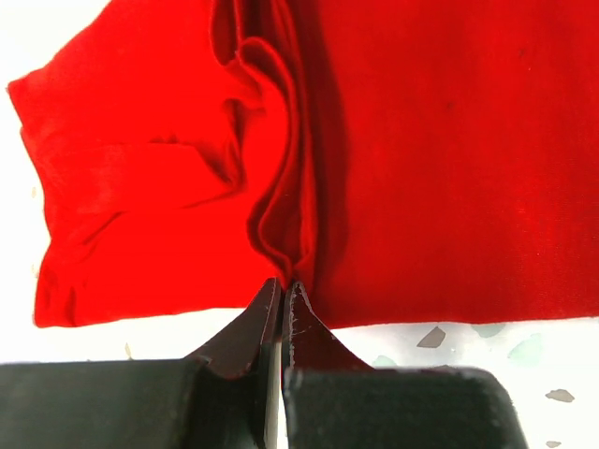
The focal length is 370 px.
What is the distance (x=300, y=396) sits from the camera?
32 mm

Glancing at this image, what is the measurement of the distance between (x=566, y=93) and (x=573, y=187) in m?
0.032

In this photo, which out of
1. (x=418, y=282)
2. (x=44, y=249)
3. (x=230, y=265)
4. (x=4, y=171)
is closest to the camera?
(x=418, y=282)

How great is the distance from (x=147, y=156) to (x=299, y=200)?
110mm

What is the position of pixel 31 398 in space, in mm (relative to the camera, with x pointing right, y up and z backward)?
(-24, -15, -31)

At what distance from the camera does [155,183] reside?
0.721 ft

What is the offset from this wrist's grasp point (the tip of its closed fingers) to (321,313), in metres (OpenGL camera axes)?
(0.016, -0.016, -0.023)

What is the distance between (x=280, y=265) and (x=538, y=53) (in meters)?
0.129

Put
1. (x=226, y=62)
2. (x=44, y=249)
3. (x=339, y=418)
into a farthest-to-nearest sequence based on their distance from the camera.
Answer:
(x=44, y=249) → (x=226, y=62) → (x=339, y=418)

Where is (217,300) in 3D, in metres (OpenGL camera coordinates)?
(-0.052, -0.044, -0.217)

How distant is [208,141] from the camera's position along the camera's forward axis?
7.97 inches

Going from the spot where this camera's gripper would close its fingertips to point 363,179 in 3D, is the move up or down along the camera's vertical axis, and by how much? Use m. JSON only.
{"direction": "up", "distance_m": 0.045}

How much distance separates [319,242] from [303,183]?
0.091ft

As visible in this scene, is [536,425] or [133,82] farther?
[133,82]

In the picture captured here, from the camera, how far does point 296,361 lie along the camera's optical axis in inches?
2.88

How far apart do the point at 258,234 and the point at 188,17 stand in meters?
0.124

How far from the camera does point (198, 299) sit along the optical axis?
22.6 cm

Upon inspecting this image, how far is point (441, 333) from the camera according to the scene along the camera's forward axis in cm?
15.5

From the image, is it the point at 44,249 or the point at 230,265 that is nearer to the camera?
the point at 230,265

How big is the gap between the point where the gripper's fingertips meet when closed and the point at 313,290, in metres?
0.026

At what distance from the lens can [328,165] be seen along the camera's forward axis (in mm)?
163

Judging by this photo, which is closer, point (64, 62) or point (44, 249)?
point (64, 62)

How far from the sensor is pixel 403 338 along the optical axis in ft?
0.538

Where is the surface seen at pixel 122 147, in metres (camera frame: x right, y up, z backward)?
(-0.118, 0.051, -0.233)

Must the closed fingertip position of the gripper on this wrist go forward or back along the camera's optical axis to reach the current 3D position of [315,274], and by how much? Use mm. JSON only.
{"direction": "forward", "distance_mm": 21}

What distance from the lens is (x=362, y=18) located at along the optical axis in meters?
0.150

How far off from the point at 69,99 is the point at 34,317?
17.5 centimetres
